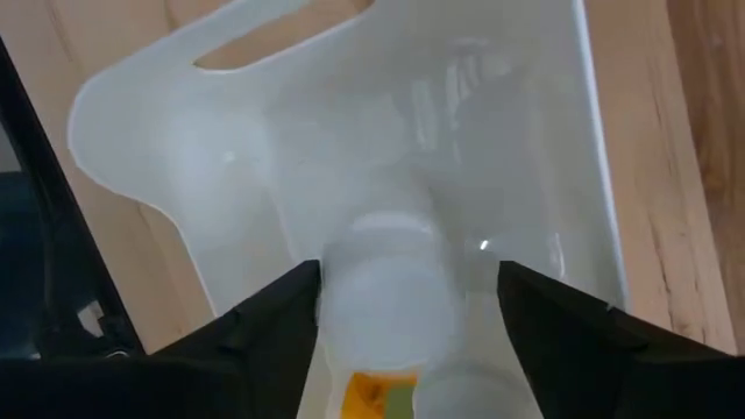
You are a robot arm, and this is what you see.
What's nearer the fingertips, the basket at (x=210, y=139) or the white-capped bottle at (x=390, y=296)? -> The white-capped bottle
